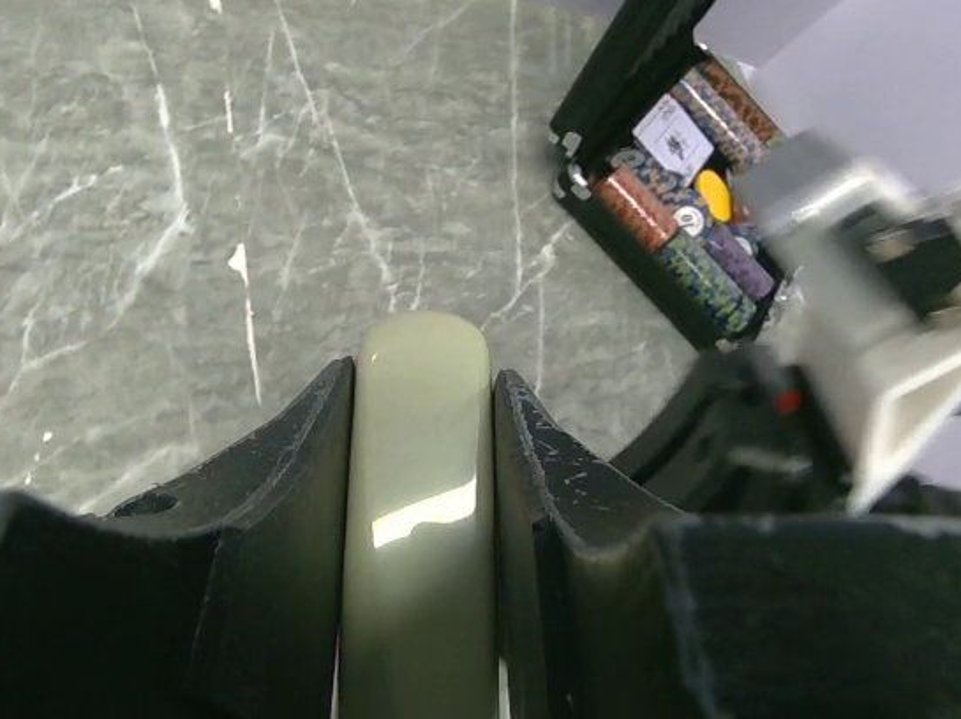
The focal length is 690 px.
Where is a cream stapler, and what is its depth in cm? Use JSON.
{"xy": [418, 473], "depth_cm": 12.5}
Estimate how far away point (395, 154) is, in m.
0.494
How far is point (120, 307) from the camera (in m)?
0.360
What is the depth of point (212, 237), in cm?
40.1
